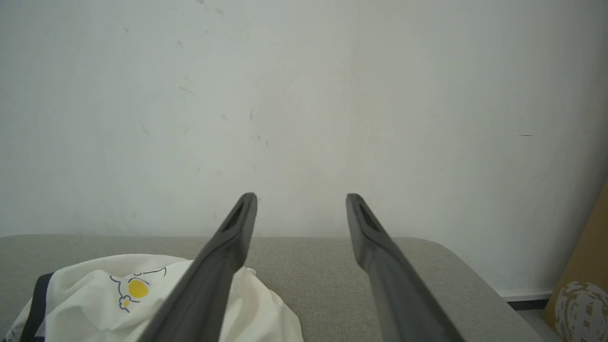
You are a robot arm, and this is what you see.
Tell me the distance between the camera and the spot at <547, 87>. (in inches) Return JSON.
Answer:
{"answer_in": 20.3}
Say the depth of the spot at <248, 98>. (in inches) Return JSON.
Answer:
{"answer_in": 21.3}
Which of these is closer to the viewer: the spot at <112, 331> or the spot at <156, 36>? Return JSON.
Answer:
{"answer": "spot at <112, 331>"}
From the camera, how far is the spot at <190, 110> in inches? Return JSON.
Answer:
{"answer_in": 21.7}
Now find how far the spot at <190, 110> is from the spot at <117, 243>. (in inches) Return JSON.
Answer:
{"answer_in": 12.9}
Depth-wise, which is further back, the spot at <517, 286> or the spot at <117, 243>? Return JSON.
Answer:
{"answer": "spot at <517, 286>"}
